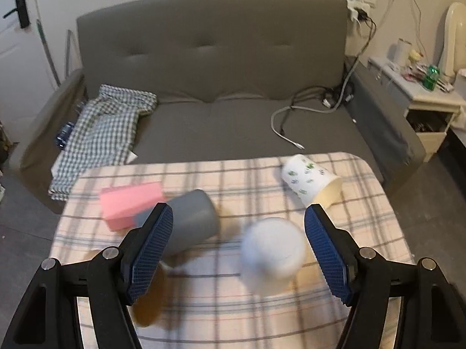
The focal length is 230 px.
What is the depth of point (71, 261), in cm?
25.9
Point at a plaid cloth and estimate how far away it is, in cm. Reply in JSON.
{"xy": [101, 140], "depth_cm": 69.0}
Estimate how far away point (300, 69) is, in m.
0.879
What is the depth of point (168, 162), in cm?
69.8
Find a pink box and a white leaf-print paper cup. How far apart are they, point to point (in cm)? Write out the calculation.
Pink box: at (120, 202), depth: about 28.6 cm
White leaf-print paper cup: at (312, 182), depth: about 31.1 cm
Offset in the image plane: about 26.9 cm
Depth offset = 31.1 - 28.6 = 2.5 cm
Distance = sqrt(offset in the image plane^2 + depth offset^2) = sqrt(26.9^2 + 2.5^2) = 27.0 cm
